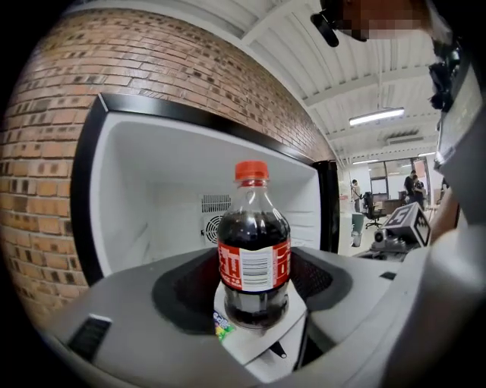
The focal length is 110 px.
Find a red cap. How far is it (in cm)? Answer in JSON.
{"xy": [248, 169], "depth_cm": 9.6}
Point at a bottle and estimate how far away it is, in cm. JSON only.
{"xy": [254, 233], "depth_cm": 8.3}
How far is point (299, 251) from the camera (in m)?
0.093
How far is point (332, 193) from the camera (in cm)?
26.4
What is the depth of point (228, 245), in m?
0.085
